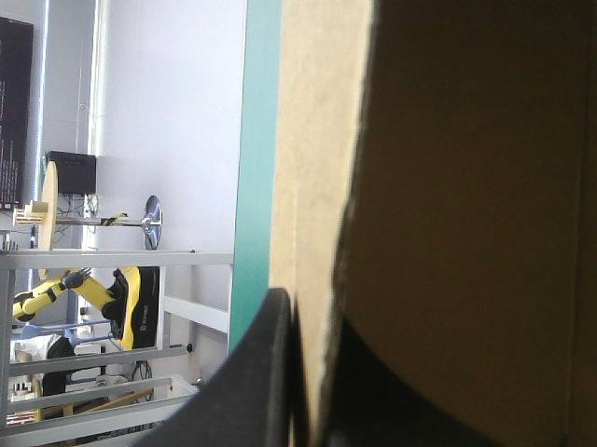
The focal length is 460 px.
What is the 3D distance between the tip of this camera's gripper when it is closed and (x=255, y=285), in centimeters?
38.5

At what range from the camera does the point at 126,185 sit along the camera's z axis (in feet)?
11.060

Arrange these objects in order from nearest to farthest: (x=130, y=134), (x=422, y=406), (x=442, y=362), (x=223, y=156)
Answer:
1. (x=422, y=406)
2. (x=442, y=362)
3. (x=223, y=156)
4. (x=130, y=134)

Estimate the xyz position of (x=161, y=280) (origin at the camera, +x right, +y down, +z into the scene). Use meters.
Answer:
(-0.685, 0.415, 2.385)

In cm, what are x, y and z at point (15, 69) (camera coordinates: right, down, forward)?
(-232.7, -109.7, 388.4)

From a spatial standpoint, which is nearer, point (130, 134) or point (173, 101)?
point (173, 101)

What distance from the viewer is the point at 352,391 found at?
72mm

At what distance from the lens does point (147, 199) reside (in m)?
2.945

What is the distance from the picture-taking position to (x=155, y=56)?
3079mm

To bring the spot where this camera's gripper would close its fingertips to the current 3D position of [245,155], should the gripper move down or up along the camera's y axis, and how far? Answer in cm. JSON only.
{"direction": "up", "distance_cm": 8.4}

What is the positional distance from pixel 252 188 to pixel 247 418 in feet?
1.489

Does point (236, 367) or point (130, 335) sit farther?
point (130, 335)

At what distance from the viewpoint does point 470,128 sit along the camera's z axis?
14.7 cm

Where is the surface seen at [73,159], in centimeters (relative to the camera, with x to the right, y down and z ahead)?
(-182.6, -33.8, 383.3)

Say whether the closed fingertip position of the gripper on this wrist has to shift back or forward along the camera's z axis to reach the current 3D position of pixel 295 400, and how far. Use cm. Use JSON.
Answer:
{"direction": "back", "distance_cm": 3.4}

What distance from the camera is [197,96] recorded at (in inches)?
97.79

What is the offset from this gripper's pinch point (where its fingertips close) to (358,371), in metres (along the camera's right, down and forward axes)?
(0.009, -0.003, -0.042)

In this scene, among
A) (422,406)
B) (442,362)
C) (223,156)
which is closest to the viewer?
(422,406)

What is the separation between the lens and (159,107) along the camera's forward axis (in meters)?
2.921

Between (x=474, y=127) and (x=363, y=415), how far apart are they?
0.110 m

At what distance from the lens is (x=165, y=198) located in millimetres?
2738

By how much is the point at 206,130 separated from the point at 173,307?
3.009 ft

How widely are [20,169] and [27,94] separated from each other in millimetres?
644

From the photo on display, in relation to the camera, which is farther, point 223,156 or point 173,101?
point 173,101

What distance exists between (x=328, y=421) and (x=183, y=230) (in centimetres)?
250.5

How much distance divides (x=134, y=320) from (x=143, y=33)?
2.061 metres

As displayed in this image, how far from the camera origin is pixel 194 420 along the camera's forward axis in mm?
64
